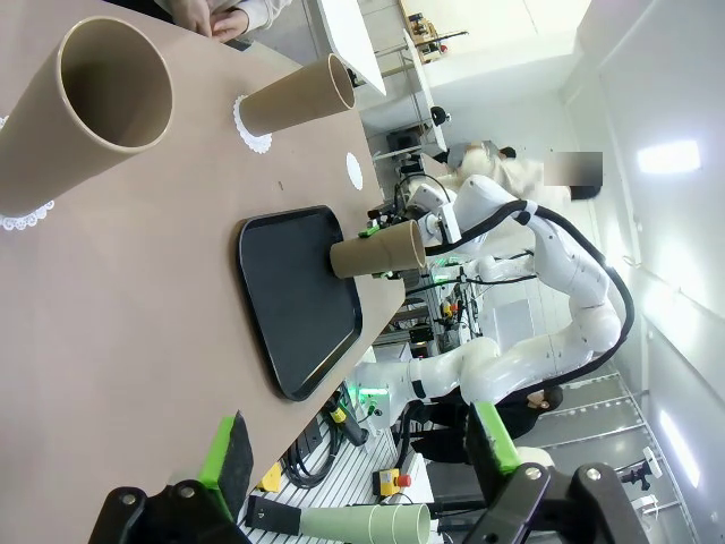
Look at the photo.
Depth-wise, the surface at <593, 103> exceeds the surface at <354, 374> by 274.6 cm.
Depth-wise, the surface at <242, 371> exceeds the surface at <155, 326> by 11.0 cm.
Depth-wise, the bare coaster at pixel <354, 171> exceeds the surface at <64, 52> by 82.9 cm.
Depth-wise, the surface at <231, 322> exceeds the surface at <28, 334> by 23.9 cm.
